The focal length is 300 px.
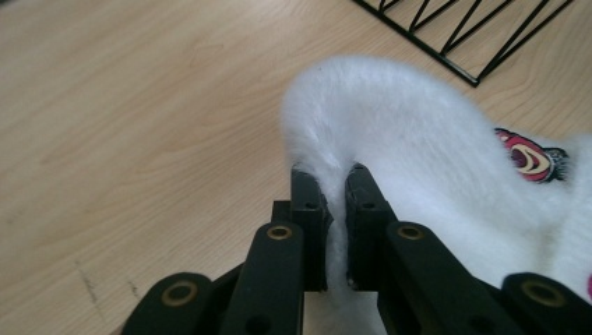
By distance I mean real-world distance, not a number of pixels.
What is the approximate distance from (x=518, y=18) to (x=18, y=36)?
41.2 cm

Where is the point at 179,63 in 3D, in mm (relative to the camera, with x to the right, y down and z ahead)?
(-91, -82, 236)

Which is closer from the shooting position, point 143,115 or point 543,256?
point 543,256

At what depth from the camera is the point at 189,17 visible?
0.840 feet

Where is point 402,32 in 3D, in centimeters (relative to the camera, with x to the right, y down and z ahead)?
(8.3, -10.5, 23.4)

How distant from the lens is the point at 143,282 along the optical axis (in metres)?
0.17

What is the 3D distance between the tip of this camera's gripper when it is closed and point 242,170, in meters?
0.10

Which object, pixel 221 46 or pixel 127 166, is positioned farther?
pixel 221 46

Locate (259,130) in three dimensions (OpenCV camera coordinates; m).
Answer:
(-0.026, -0.026, 0.209)

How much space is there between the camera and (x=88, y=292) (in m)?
0.17

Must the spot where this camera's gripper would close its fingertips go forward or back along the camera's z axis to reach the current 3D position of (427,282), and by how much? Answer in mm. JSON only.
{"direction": "back", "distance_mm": 58}

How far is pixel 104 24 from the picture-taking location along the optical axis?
258mm

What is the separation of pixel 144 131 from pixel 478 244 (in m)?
0.22

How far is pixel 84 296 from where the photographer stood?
0.564 feet

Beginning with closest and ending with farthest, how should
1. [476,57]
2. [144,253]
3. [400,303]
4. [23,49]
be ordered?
[400,303]
[144,253]
[476,57]
[23,49]

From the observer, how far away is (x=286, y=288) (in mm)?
55

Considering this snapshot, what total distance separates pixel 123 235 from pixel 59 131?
99 millimetres

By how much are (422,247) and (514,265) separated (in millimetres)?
130

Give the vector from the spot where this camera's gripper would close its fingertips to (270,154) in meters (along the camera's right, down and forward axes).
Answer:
(-0.027, -0.016, 0.088)

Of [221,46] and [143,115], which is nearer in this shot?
[143,115]

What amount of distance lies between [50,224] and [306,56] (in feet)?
0.68

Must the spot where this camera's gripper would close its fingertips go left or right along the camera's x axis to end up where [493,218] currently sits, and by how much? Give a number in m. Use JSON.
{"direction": "right", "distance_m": 0.097}

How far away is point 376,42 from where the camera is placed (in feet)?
0.77

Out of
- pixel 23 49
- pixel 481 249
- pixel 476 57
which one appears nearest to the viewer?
pixel 481 249

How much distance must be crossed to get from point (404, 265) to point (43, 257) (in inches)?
8.46

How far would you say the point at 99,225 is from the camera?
0.19 m

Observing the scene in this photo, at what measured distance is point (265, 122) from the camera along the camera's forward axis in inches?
8.30
